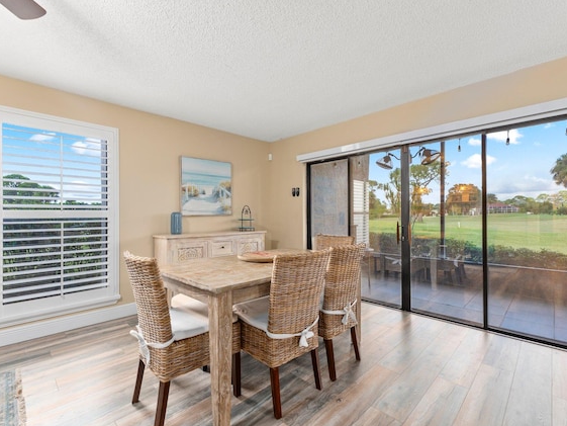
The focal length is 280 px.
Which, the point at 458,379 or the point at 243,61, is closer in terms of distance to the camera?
the point at 458,379

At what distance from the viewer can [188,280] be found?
170 centimetres

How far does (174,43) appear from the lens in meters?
2.17

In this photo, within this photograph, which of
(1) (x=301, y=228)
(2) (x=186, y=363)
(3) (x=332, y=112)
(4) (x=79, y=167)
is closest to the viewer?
(2) (x=186, y=363)

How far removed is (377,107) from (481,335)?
9.15 feet

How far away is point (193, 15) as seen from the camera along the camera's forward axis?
189cm

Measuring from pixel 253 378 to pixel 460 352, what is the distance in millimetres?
1819

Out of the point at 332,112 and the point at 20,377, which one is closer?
the point at 20,377

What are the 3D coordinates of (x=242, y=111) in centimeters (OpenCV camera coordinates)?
(-55, -134, 367)

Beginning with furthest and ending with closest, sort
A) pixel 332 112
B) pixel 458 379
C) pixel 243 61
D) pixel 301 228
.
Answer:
pixel 301 228, pixel 332 112, pixel 243 61, pixel 458 379

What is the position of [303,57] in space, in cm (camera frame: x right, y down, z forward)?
(17, -134, 240)

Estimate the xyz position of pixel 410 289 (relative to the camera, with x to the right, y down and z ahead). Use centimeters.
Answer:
(158, 95, 346)

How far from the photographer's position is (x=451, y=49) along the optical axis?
229 centimetres

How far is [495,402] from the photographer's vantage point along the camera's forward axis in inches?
71.5

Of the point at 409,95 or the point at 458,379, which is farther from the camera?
the point at 409,95

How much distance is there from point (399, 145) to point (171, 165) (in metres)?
3.07

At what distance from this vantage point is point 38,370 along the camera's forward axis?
2.21 meters

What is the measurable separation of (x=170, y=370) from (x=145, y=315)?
0.34 meters

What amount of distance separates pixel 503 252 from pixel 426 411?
6.37ft

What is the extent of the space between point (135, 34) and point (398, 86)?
2487 millimetres

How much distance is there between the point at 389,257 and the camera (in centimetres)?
367

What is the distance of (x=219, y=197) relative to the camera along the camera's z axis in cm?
441

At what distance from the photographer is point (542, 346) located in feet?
8.33
